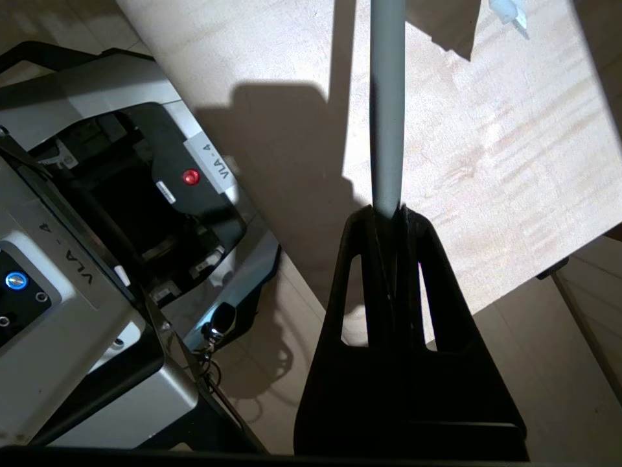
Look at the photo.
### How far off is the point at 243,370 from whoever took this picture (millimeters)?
roughly 1125 millimeters

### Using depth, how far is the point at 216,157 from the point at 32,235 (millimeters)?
roughly 413 millimeters

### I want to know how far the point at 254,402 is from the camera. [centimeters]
roughly 114.9 centimeters

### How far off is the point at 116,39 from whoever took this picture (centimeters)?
roughly 91.7 centimeters

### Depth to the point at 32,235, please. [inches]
roughly 13.5 inches

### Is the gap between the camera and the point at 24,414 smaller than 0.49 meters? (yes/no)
yes

